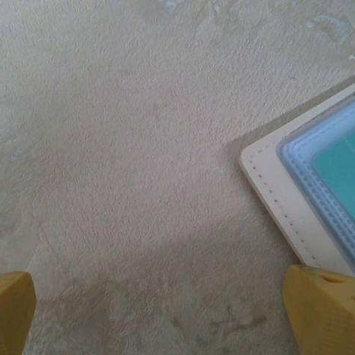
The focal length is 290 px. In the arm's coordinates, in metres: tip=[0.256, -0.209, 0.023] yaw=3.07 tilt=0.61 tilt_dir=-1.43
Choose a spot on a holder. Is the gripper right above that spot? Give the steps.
Holder: pixel (275, 185)
Going straight down, the gripper lands at: (159, 275)
Gap right in the picture ≈ 0.040 m
Gap up in the picture ≈ 0.032 m
Picture right, in the arm's axes = (cos(yaw), sin(yaw)) = (cos(3.07), sin(3.07)) = (-0.997, 0.072)
Picture up, in the arm's axes = (-sin(yaw), cos(yaw)) = (-0.072, -0.997)
Move = gap right × picture right + gap up × picture up = 0.040 × (-0.997, 0.072) + 0.032 × (-0.072, -0.997) = (-0.042, -0.029) m
Goal = tip + move = (0.256, -0.209) + (-0.042, -0.029) = (0.214, -0.238) m
Length of the move = √((-0.042)² + (-0.029)²) = 0.051 m
Lined up (within 0.02 m)? 0.051 ≥ 0.02, so no
